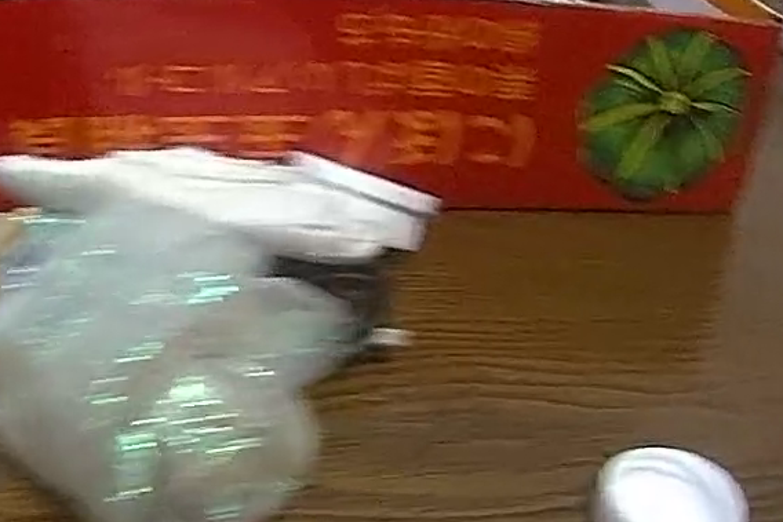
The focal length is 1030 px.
the iridescent plastic bag at (138,362) grasp width: 6.7 cm
sensor-to-iridescent plastic bag at (138,362) distance: 17.3 cm
